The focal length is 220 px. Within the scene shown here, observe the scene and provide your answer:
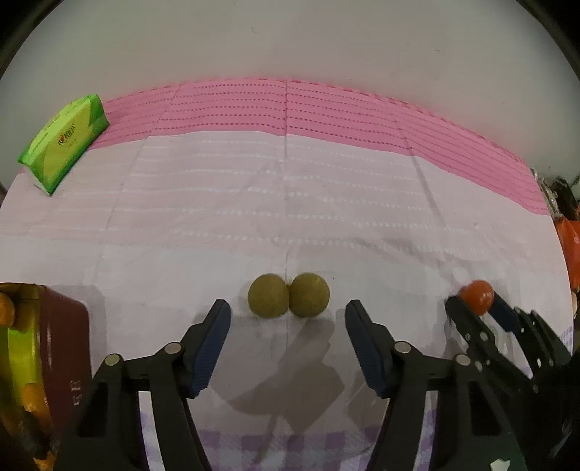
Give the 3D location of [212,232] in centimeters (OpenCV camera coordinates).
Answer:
(-5.3, -1.0, 15.2)

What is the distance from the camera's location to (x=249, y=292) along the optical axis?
12.6cm

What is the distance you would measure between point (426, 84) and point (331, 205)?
12.04 inches

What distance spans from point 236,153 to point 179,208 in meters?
0.073

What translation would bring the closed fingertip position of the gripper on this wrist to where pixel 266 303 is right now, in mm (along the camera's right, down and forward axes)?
(-12, -3, -10)

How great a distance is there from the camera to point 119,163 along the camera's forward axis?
0.174 metres

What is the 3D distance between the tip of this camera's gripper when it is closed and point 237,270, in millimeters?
40

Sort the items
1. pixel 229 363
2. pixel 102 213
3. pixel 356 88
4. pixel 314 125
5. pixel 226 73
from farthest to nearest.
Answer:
pixel 356 88 → pixel 226 73 → pixel 314 125 → pixel 102 213 → pixel 229 363

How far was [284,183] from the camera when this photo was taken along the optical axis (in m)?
0.177

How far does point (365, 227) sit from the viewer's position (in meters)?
0.167

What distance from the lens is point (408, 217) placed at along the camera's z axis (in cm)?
17.5

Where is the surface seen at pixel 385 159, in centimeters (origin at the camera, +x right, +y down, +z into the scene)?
(10.1, -9.1, 20.7)

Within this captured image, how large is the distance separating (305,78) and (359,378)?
0.363 m

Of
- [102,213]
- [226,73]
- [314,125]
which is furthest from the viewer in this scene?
[226,73]

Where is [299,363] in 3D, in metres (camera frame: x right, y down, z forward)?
(0.007, 0.070, 0.121)

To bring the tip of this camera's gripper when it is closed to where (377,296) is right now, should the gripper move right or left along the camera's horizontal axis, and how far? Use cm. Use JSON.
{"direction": "right", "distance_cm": 6.2}

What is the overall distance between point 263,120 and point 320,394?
250 millimetres

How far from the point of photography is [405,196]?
18.7 centimetres

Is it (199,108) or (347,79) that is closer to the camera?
(199,108)

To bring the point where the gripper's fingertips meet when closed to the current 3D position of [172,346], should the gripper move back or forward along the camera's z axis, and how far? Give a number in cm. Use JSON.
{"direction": "back", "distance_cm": 5.7}

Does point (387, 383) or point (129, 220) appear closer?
point (387, 383)

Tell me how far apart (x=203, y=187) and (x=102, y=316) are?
13.0 centimetres

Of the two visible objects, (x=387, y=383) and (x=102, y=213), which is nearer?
(x=387, y=383)

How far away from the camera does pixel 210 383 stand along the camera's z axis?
10.9 cm

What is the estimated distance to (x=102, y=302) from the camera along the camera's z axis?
11.8cm

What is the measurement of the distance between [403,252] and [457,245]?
72 mm

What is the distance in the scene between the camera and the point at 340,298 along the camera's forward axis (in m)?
0.141
